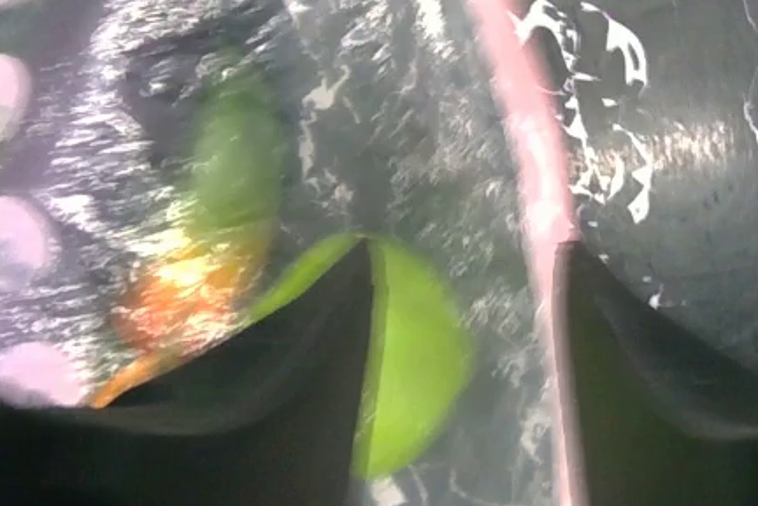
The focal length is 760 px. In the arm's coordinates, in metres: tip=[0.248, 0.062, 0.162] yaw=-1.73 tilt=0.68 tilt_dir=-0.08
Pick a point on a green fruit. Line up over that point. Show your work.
Green fruit: at (421, 361)
Spot straight below the gripper: (488, 131)
Offset right in the image: about -0.020 m
Offset up in the image: about -0.065 m
Image right, in the arm's axes = (cos(yaw), sin(yaw)) = (cos(-1.73), sin(-1.73)) = (-0.159, -0.987)
Image up, in the arm's axes = (-sin(yaw), cos(yaw)) = (0.987, -0.159)
Move = offset right * image right + offset up * image up = -0.020 * (-0.159, -0.987) + (-0.065) * (0.987, -0.159) = (-0.061, 0.030) m
Goal = tip + move = (0.248, 0.062) + (-0.061, 0.030) = (0.187, 0.092) m
Length of the move = sqrt((-0.061)^2 + 0.030^2) = 0.068 m
Lined up before the move (within 0.02 m)? 0.068 >= 0.02, so no
